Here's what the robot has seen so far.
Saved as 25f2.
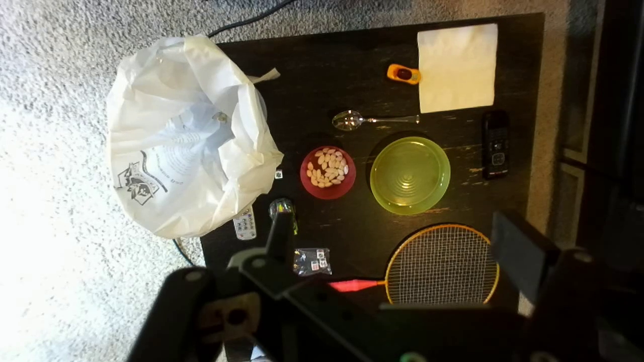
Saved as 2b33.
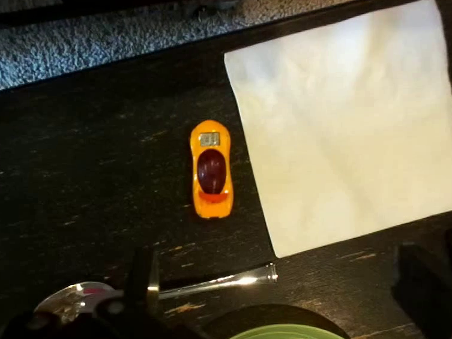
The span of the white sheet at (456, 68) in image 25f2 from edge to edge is 162 mm.
